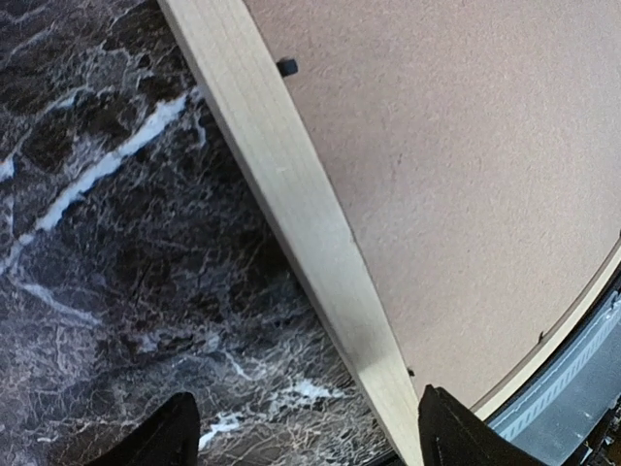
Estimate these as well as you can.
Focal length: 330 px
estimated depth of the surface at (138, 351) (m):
0.11
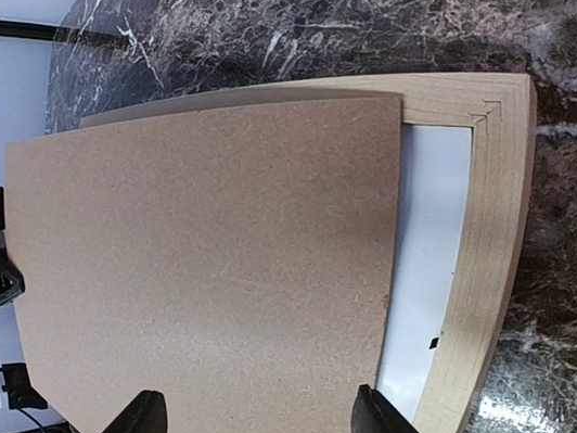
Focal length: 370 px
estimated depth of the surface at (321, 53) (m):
0.18
